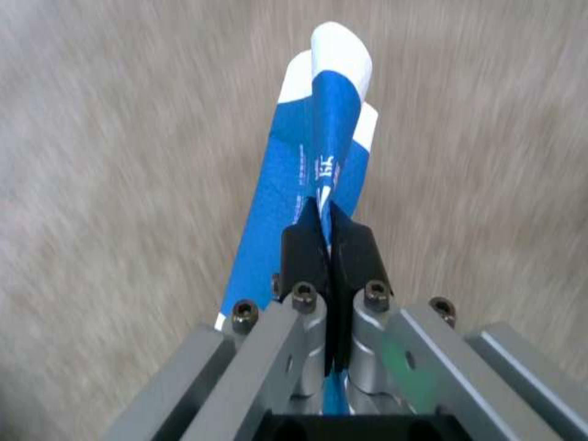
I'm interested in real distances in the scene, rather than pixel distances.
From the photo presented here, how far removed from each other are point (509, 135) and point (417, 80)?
2.94 inches

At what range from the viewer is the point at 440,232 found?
214 millimetres

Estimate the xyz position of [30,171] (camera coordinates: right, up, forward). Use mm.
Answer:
(-256, 35, 286)

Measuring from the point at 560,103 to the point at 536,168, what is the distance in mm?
44

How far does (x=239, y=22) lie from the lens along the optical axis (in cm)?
28.3

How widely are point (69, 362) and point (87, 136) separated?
0.506 feet

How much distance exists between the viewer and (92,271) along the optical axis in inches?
9.93

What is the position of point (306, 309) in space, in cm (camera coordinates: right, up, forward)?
(0.4, -2.1, 9.1)

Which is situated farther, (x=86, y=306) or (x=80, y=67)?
(x=80, y=67)

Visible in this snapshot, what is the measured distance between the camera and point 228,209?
24.4 cm

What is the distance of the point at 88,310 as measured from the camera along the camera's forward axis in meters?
0.245

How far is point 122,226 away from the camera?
0.257m

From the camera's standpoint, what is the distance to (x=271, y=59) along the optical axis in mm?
268

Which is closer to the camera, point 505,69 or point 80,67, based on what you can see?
point 505,69

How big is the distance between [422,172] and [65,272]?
1.000 feet

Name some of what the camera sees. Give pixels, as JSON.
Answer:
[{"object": "flattened blue-white cup", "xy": [318, 160]}]

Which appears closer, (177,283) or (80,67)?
(177,283)

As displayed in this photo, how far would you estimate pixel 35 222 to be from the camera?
0.894 feet
